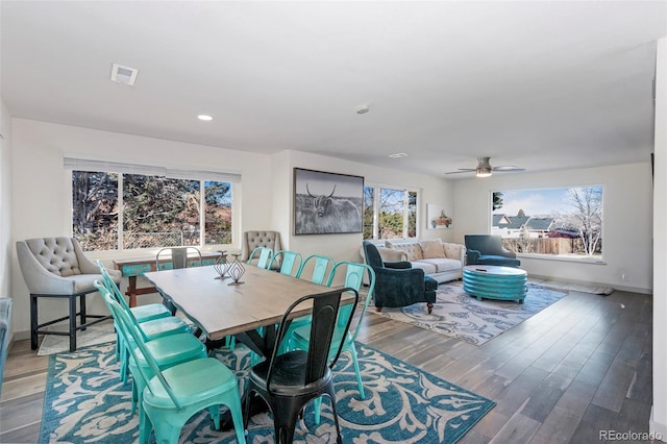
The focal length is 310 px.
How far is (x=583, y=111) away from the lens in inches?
121

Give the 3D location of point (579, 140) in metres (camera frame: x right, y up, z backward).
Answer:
(3.39, 1.12, -4.21)

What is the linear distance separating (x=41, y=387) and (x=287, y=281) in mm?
2069

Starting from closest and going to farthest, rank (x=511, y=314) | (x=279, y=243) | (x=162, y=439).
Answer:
(x=162, y=439) < (x=511, y=314) < (x=279, y=243)

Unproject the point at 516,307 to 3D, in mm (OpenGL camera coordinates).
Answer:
(2772, -1303, -4645)

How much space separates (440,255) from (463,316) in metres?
2.88

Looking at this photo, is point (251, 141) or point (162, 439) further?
point (251, 141)

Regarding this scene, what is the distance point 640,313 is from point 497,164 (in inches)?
125

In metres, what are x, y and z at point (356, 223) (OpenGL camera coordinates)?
(0.46, -0.03, -5.96)

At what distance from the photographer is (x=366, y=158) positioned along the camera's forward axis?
5.69 metres

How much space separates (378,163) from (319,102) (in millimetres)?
3352

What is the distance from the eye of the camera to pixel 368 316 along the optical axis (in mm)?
4207

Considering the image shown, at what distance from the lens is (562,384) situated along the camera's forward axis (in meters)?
2.50

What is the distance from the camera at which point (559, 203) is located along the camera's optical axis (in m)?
6.91

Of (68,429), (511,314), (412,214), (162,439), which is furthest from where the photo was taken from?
(412,214)

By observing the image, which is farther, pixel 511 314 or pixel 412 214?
pixel 412 214

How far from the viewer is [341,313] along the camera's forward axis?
8.89 ft

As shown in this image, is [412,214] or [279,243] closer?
[279,243]

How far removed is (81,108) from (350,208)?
4065 mm

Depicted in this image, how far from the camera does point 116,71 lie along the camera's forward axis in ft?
7.55

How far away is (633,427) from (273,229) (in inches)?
185

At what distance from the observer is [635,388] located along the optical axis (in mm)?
2449

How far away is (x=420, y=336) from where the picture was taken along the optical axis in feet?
11.5
